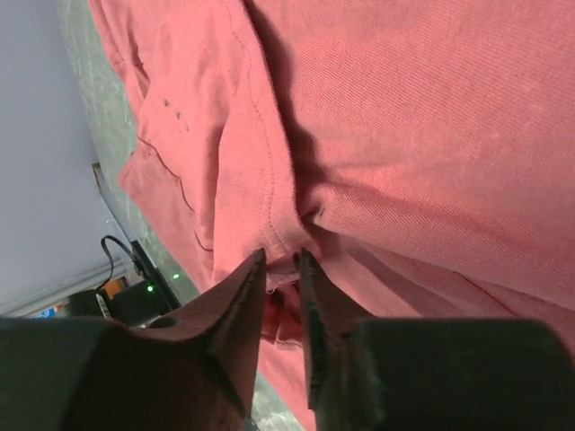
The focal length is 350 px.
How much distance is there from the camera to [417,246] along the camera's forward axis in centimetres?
10.5

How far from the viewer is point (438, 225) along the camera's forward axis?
3.93 inches

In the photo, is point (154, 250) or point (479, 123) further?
point (154, 250)

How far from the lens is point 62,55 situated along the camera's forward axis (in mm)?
521

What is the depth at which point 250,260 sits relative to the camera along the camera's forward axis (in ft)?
0.420

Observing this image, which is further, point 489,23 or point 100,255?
point 100,255

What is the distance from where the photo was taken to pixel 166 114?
0.796ft

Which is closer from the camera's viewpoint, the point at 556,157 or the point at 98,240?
the point at 556,157

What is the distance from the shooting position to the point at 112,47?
10.09 inches

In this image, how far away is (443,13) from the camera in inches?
3.12

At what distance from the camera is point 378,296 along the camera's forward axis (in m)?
0.140

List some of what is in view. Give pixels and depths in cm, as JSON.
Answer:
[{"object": "salmon-pink t-shirt", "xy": [422, 135], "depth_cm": 9.3}]

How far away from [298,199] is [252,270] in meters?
0.038

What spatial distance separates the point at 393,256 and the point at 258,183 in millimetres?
68

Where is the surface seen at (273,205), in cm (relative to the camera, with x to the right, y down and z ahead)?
(-0.9, -0.4, 14.7)

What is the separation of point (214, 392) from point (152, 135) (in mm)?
244

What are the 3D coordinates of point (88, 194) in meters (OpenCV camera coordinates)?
(-0.414, -0.039, 0.704)

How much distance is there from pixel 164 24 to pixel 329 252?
0.158 m
